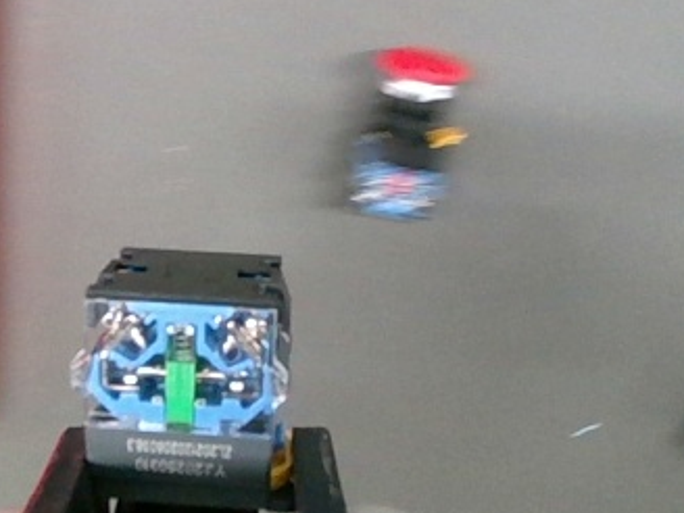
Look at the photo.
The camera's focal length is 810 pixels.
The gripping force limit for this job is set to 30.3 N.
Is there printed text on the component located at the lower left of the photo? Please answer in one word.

Yes

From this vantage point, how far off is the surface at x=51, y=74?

The camera is 0.367 m from the surface at x=51, y=74.

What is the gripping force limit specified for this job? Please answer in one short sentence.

The gripping force limit is 30.3 N.

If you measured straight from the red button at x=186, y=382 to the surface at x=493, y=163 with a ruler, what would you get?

About 0.295 m.

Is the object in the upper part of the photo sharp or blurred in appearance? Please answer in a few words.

Blurred.

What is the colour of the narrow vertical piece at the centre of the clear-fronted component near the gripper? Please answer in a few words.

Bright green.

